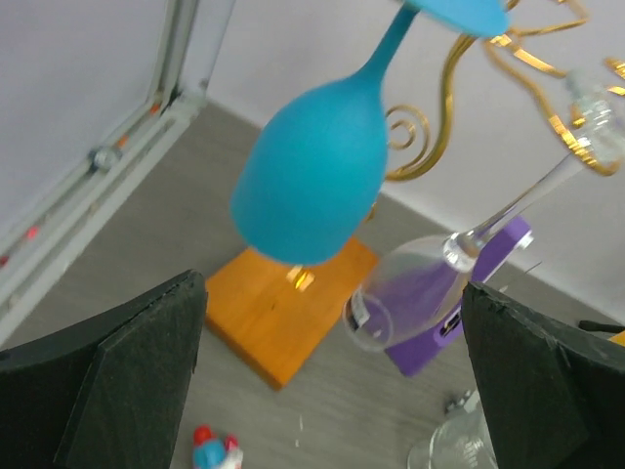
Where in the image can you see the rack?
(527, 61)

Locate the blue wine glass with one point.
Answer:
[312,182]

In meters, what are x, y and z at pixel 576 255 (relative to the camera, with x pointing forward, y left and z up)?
(0.674, -0.445, -0.035)

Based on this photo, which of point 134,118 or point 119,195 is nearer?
point 119,195

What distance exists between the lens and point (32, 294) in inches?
14.24

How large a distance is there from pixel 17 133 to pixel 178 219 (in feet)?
0.510

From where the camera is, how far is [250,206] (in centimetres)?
25.0

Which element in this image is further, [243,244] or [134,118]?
[134,118]

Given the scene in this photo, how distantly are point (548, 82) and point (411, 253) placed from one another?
393 mm

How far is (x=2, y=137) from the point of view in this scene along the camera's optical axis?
34.9 centimetres

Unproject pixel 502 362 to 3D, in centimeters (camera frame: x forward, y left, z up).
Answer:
(10.8, -5.1, -3.4)

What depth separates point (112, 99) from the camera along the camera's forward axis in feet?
1.661

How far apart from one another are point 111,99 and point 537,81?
516mm

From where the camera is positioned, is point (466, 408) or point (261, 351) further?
point (466, 408)

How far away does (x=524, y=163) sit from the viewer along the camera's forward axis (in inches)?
23.06

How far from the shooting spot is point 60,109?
16.07 inches

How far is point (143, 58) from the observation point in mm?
531

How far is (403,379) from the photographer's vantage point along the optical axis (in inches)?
18.04

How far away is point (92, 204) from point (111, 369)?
1.300ft
